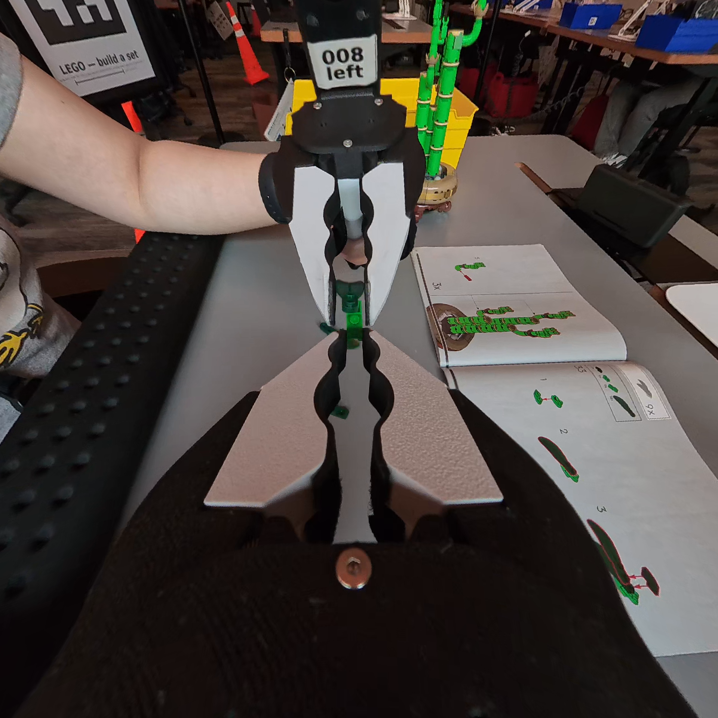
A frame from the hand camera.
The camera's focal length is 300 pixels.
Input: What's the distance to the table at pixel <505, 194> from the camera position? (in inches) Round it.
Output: That's 20 inches.
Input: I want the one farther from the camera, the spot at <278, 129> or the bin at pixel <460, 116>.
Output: Farther: the spot at <278, 129>
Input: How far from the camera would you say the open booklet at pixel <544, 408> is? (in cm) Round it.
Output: Around 25 centimetres.
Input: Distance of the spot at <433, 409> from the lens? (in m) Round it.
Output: Close to 0.09 metres.
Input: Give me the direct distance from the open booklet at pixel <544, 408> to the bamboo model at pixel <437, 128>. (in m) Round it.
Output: It's about 0.35 metres.
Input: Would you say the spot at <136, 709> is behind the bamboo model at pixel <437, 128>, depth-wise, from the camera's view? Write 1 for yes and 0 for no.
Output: 0
